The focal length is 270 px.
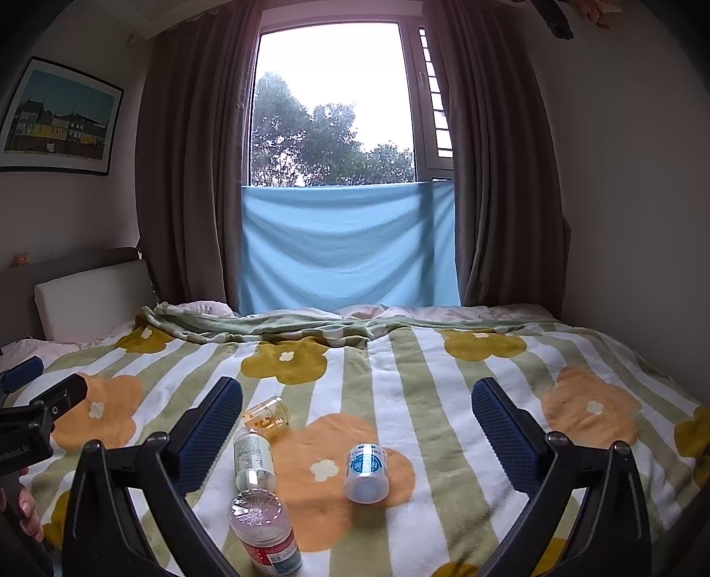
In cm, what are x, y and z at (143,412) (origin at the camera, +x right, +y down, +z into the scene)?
(-47.4, 24.8, 43.7)

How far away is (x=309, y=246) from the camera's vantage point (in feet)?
4.02

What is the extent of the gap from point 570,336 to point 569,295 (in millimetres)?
568

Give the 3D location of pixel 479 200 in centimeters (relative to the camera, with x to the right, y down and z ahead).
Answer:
(53.4, -43.3, 102.6)

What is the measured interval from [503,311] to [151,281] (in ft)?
5.27

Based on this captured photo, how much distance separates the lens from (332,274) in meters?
1.27

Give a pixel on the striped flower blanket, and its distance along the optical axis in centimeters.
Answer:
[443,399], 52.1 centimeters

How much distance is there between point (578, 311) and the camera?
925mm

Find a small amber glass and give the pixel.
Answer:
(268, 414)

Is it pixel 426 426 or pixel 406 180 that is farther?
pixel 406 180

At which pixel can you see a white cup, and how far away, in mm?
[367, 468], 305 mm

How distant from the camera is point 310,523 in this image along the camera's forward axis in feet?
0.88

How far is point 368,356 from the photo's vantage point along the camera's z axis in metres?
0.71

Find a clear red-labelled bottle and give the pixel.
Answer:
(265, 528)

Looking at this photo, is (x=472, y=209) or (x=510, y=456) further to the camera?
(x=472, y=209)

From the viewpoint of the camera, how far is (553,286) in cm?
106.5

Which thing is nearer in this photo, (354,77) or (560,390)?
(560,390)

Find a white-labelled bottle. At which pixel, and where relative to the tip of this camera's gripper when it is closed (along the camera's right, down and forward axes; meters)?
[254,456], offset (-0.144, 0.183, 0.195)

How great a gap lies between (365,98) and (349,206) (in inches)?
23.69

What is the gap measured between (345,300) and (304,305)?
19.6 cm

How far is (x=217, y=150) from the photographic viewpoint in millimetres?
973

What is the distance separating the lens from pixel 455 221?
1140 mm
